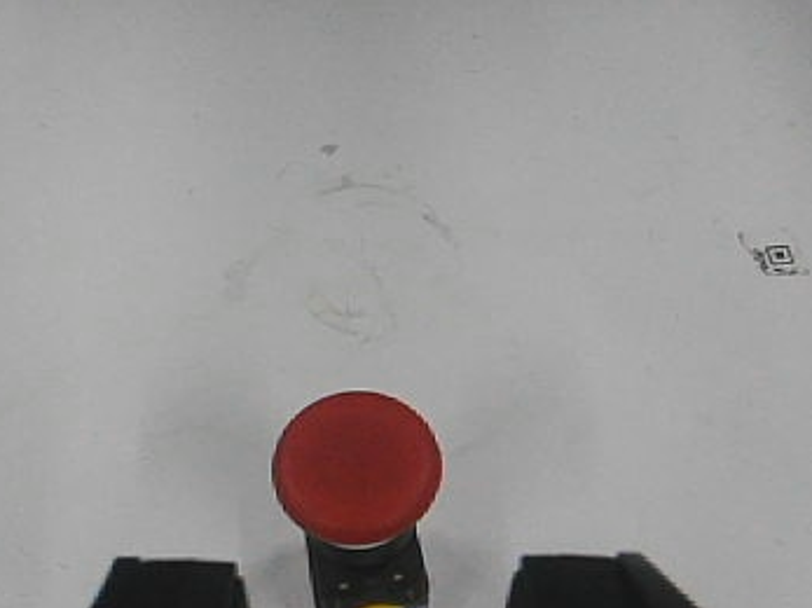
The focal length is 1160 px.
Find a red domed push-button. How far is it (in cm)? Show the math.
Pixel: (356, 457)
Opposite edges: (274, 468), (441, 468)
Apparent size = 441 - 274 = 167 px
True size ≈ 3.8 cm
Distance from the camera = focal length · true size / apparent size = 1160 · 3.8 / 167 = 26.4 cm
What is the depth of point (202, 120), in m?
0.43
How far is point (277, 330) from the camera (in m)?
0.38
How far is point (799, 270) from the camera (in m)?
0.39
